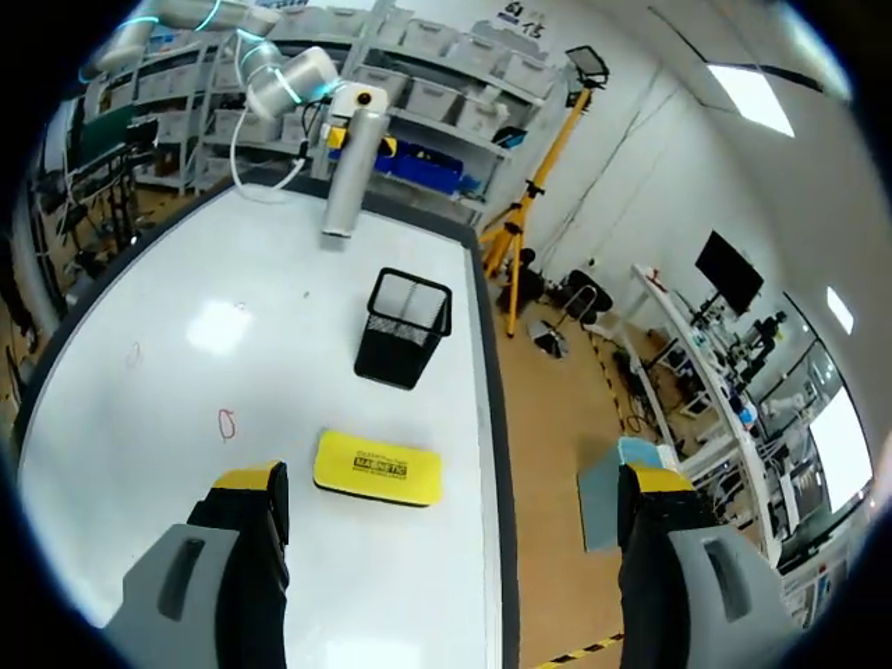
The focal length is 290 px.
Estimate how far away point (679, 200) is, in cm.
204.0
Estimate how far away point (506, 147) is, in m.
1.552
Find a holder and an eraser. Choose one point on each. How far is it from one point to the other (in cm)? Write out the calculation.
Holder: at (406, 325), depth ~ 25.5 cm
Eraser: at (375, 467), depth ~ 22.4 cm
Offset in the image plane ~ 12.2 cm
Depth offset = 25.5 - 22.4 = 3.1 cm
Total distance = sqrt(offset in the image plane**2 + depth offset**2) = sqrt(12.2**2 + 3.1**2) = 12.6 cm
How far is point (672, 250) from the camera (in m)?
2.438
